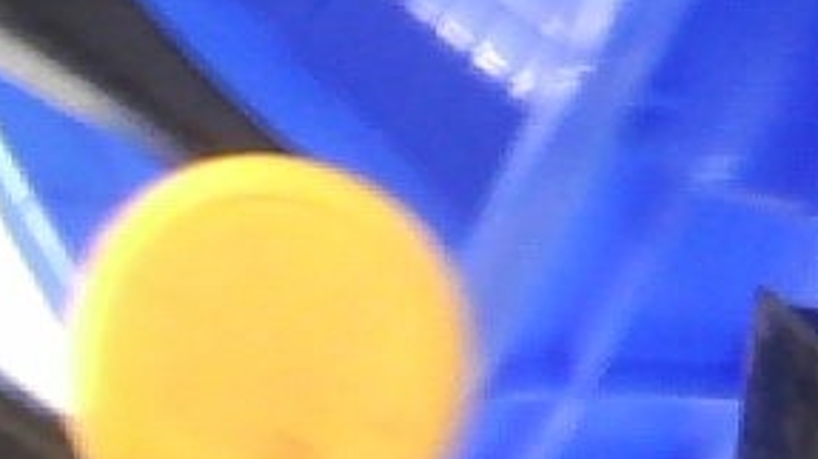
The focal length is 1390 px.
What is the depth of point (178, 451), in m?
0.113
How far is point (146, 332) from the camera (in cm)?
11.4
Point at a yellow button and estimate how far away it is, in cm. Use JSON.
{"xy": [272, 323], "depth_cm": 11.6}
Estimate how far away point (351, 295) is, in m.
0.119
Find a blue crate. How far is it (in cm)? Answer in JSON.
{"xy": [702, 115], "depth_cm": 19.9}
